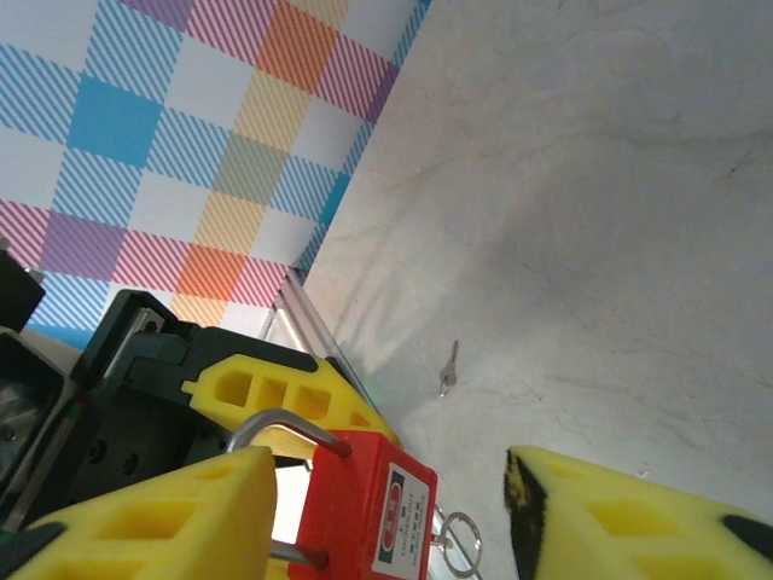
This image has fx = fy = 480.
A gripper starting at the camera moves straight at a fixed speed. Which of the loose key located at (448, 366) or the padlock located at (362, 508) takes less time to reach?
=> The padlock.
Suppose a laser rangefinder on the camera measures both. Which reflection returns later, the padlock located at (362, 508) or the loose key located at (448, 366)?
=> The loose key.
